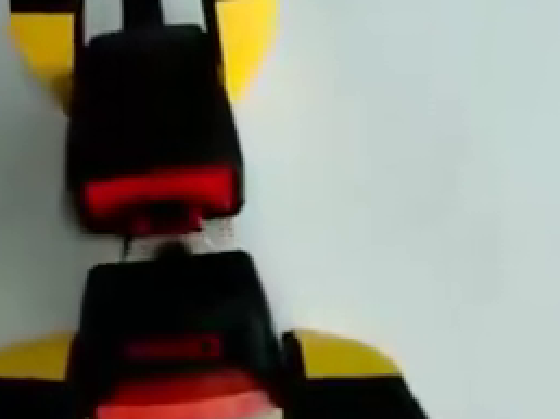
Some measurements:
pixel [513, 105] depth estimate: 202 millimeters
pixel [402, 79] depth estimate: 195 millimeters
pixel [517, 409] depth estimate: 140 millimeters
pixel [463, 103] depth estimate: 196 millimeters
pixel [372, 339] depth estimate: 144 millimeters
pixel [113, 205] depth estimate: 125 millimeters
